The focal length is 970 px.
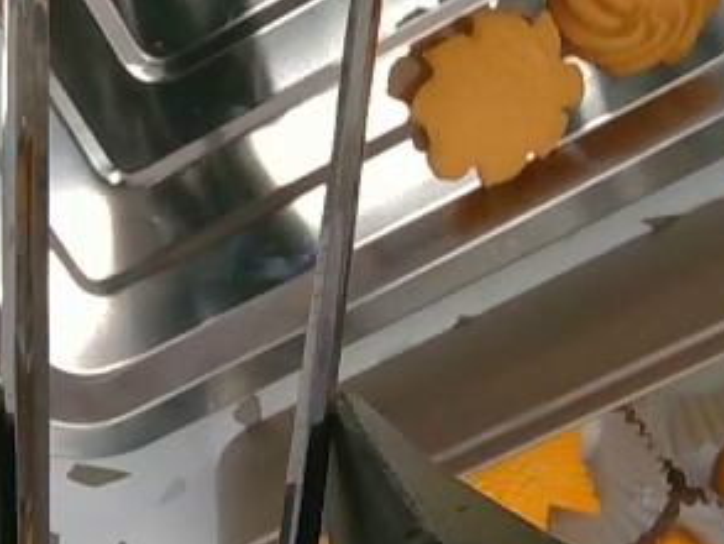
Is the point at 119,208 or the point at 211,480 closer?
the point at 119,208

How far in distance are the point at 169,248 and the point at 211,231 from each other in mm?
12

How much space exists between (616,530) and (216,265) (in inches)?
5.33

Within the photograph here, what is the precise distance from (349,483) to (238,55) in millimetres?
150

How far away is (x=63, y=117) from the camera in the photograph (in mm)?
241

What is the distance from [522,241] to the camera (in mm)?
264

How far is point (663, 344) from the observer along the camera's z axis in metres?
0.236

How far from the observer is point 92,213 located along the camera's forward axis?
0.827 ft

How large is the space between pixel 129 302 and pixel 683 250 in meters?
0.148

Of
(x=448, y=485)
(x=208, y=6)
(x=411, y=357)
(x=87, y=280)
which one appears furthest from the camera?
(x=411, y=357)

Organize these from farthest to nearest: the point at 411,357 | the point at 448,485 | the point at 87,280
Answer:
the point at 411,357, the point at 87,280, the point at 448,485

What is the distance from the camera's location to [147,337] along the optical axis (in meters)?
0.268

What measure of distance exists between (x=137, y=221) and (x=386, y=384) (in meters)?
0.083

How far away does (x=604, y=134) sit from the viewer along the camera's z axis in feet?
0.865

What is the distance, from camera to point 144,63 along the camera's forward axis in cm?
23.9

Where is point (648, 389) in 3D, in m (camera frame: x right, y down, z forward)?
(0.063, 0.026, 0.229)

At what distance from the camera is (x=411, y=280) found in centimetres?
26.4

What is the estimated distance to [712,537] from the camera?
302 millimetres

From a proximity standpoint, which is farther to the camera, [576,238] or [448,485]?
[576,238]

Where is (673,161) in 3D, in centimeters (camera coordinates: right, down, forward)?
(7.9, -2.9, 26.2)

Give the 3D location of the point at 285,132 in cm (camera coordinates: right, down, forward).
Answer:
(-2.0, -3.7, 25.2)

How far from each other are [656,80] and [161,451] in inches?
6.77

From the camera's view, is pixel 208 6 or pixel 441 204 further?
pixel 441 204
